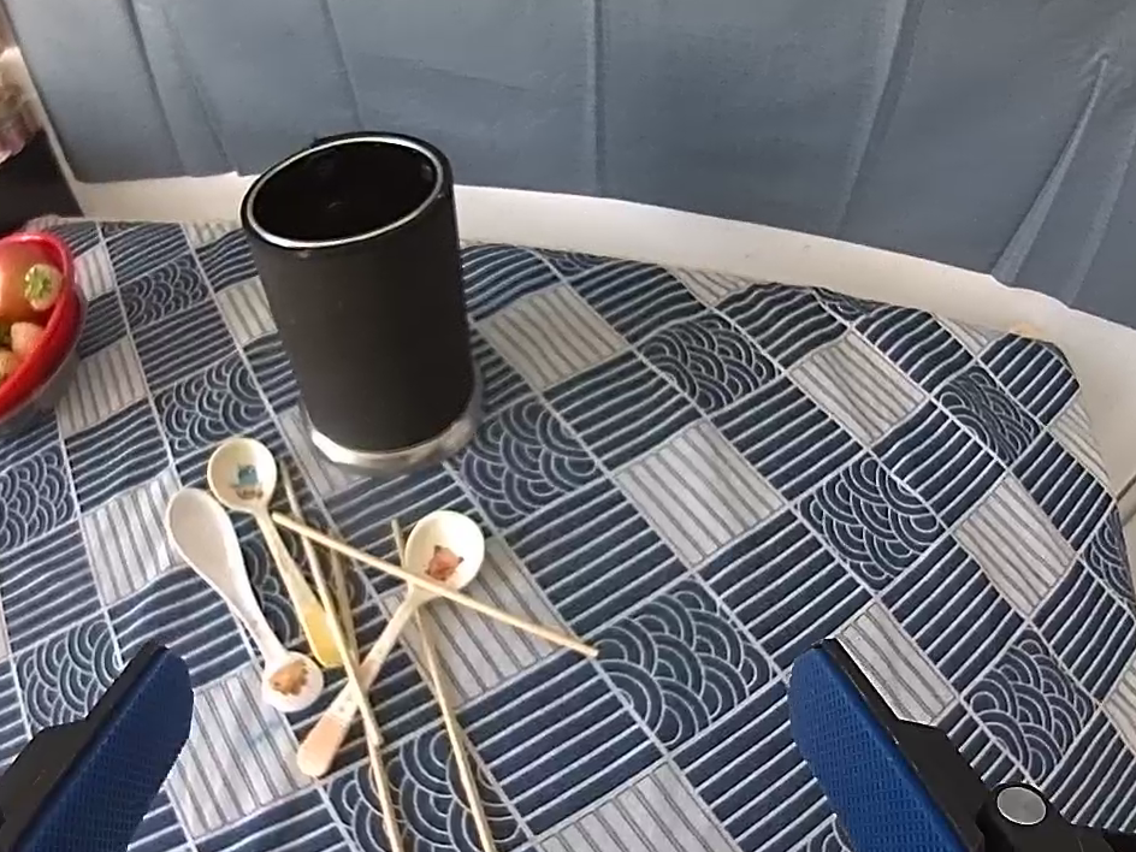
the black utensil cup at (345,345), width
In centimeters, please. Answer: around 9.6 centimeters
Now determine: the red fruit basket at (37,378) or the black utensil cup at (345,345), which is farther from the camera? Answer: the red fruit basket
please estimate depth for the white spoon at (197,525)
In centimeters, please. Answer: around 39.9 centimeters
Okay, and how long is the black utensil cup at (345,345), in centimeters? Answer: around 19.1 centimeters
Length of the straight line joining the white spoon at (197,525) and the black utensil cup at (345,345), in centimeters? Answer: around 13.9 centimeters
